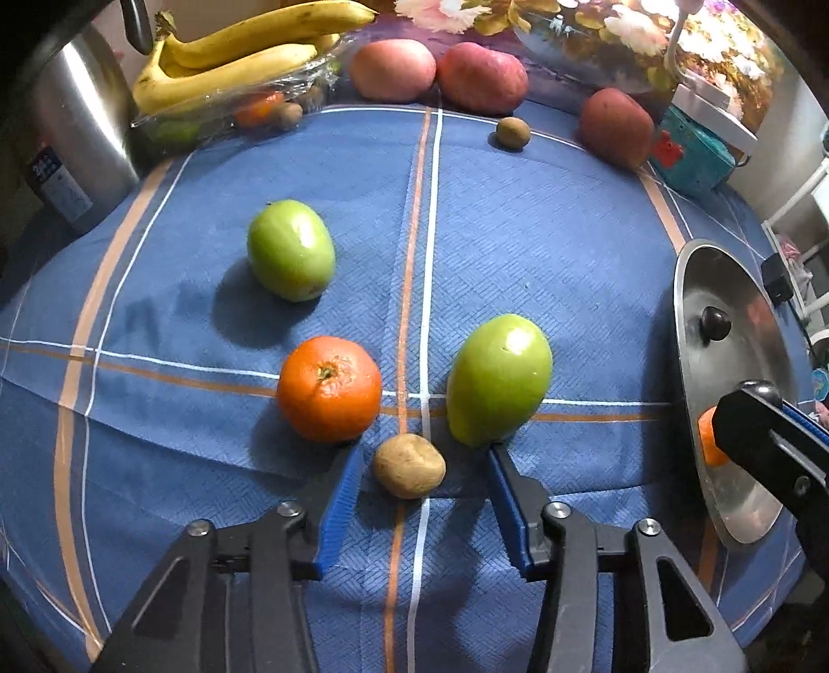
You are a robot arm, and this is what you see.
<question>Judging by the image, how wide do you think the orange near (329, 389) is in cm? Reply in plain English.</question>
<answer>The true width of the orange near (329, 389) is 3.6 centimetres.</answer>
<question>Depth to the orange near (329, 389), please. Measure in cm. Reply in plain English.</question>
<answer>The distance between the lens and the orange near (329, 389) is 10.0 centimetres.</answer>
